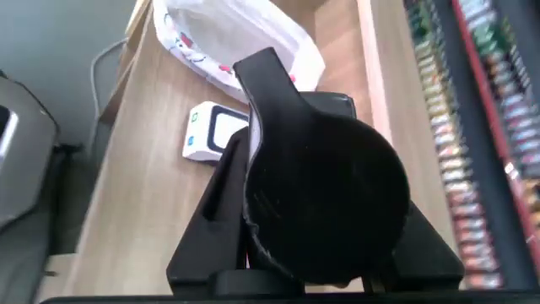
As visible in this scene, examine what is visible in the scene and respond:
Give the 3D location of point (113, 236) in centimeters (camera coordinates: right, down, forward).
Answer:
(-20.7, 11.5, 36.3)

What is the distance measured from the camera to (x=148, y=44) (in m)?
0.47

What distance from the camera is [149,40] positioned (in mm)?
476

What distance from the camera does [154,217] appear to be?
407 millimetres

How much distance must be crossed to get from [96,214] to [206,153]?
6.72 inches

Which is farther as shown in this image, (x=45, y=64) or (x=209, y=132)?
(x=45, y=64)

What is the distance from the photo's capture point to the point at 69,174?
92.8cm

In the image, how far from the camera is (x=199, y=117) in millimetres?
459

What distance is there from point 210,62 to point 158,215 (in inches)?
10.54

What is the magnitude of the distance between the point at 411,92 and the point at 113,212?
0.58 metres

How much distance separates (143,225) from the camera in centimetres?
39.4

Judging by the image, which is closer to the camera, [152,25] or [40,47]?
[152,25]

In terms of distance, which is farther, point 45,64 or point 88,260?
point 45,64

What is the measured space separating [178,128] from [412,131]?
41.7cm

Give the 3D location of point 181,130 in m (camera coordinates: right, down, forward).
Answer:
(-0.152, -0.034, 0.475)

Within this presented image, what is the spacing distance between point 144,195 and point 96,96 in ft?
2.80

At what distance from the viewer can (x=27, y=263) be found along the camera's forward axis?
0.79 meters

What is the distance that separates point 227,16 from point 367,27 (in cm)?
27.9

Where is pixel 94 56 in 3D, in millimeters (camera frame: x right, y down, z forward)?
(-698, -372, 1089)

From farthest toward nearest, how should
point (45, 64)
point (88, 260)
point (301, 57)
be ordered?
point (45, 64), point (301, 57), point (88, 260)

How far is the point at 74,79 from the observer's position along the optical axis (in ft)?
3.34

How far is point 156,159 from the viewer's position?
432mm

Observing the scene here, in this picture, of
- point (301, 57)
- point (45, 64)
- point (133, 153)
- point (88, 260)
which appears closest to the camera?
point (88, 260)
